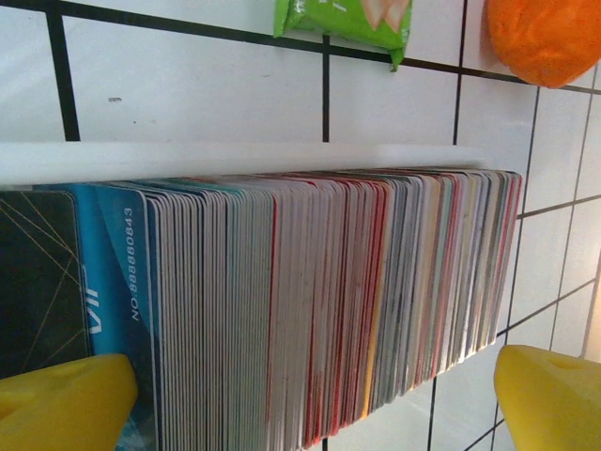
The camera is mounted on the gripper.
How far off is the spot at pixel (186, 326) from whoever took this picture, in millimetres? Approximately 85 millimetres.
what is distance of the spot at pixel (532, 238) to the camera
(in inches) Its depth is about 12.2 inches.
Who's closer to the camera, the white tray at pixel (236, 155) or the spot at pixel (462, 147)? The white tray at pixel (236, 155).
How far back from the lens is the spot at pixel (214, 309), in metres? Maybe 0.088 metres.
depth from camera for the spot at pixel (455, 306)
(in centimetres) It's 15.2 centimetres away.
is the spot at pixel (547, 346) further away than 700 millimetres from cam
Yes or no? No
